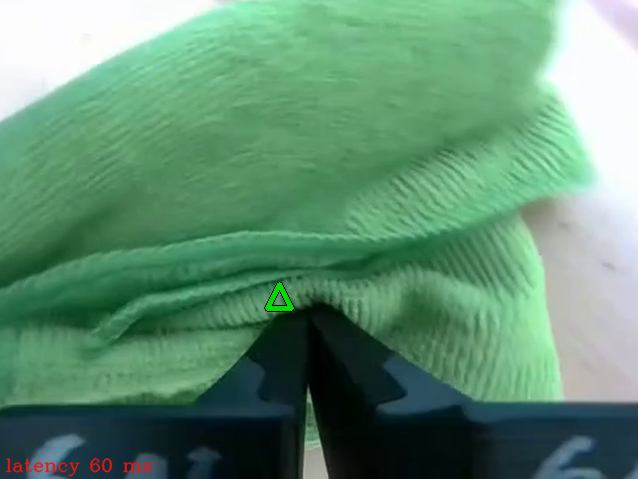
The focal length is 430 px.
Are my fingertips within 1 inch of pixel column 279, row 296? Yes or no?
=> yes
